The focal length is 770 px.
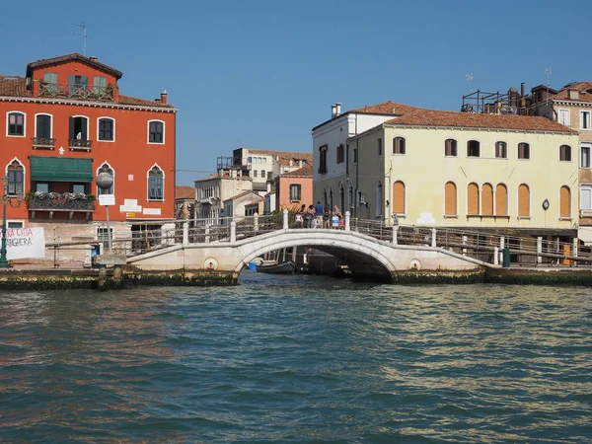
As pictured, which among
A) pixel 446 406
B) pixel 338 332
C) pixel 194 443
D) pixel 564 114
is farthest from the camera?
pixel 564 114

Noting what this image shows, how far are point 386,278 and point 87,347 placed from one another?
17.7 m

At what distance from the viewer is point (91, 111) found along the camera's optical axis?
32844mm

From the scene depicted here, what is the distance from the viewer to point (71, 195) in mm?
31750

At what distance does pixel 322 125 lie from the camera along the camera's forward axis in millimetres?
44250

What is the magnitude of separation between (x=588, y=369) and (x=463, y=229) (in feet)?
73.2

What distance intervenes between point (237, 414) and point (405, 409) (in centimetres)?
230

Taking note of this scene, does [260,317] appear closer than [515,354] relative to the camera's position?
No

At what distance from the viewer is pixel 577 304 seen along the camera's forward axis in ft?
74.8

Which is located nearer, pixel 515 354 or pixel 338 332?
pixel 515 354

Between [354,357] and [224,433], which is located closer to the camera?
[224,433]

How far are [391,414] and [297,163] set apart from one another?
65246 millimetres

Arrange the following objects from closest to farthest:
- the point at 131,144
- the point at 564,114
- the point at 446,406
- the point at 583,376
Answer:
the point at 446,406 < the point at 583,376 < the point at 131,144 < the point at 564,114

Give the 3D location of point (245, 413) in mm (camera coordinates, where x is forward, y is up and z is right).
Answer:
(10164, -2547, -674)

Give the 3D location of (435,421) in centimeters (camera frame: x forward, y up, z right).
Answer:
(992, -259, 181)

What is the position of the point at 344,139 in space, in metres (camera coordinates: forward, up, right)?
(40.53, 4.36, 2.58)

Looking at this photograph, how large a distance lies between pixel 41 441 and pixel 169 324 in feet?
28.2

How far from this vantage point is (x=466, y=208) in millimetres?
35625

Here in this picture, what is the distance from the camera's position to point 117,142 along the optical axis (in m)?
33.0

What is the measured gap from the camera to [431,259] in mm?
29688

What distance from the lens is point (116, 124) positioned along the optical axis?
33094mm

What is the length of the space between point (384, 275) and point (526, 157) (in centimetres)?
1092

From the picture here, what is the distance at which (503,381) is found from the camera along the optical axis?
40.0 feet
